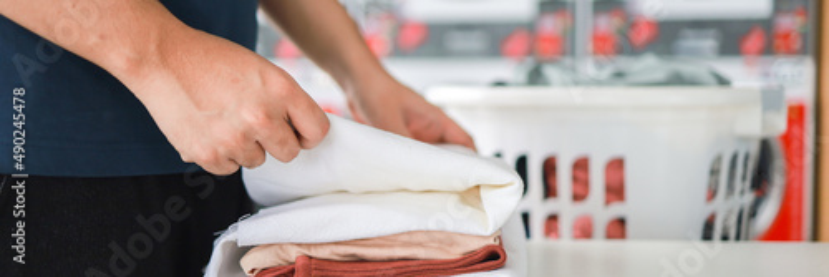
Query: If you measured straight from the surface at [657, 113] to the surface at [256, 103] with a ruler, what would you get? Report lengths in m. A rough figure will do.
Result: 0.8
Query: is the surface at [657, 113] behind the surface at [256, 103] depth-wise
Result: yes
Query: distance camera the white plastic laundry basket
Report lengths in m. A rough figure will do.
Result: 1.7
